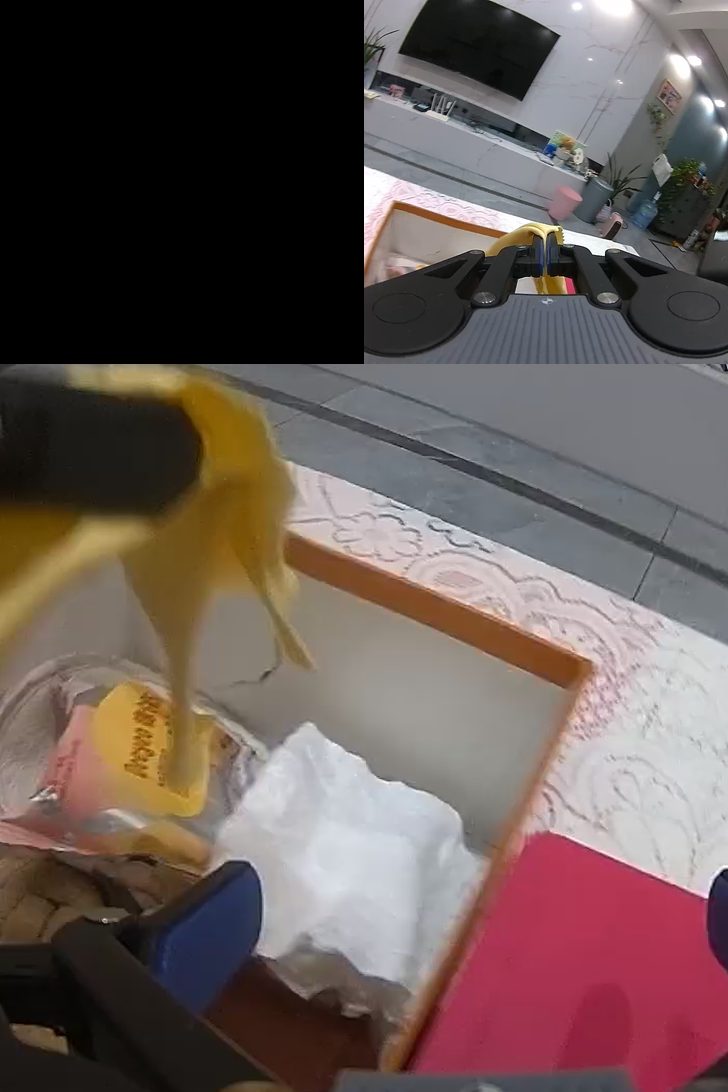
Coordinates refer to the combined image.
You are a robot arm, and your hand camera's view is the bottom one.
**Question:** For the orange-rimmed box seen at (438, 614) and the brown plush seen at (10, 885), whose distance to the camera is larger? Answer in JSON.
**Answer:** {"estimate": "orange-rimmed box"}

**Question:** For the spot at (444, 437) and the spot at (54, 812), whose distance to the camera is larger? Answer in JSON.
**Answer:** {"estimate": "spot at (444, 437)"}

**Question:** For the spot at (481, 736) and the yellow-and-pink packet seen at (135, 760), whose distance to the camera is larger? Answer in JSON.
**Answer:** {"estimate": "spot at (481, 736)"}

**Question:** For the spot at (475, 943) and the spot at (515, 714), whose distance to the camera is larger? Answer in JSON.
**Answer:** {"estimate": "spot at (515, 714)"}

